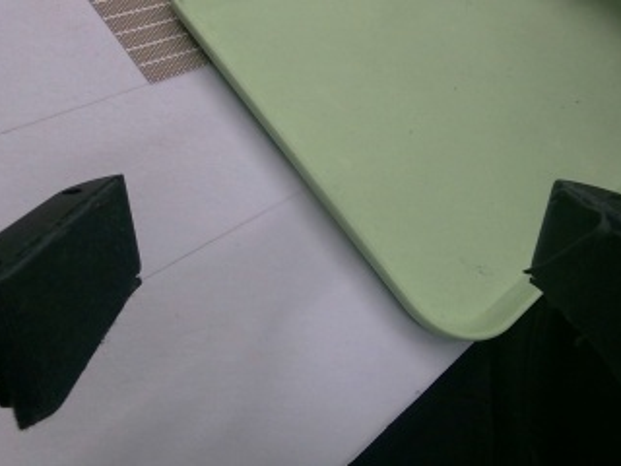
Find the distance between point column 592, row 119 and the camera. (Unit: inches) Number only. 11.5
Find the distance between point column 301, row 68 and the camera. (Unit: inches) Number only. 9.6
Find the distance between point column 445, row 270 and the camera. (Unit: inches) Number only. 8.2
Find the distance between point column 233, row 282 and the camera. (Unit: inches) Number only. 7.2
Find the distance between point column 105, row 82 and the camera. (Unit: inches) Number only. 8.3
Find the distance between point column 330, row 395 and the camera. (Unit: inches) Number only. 6.8
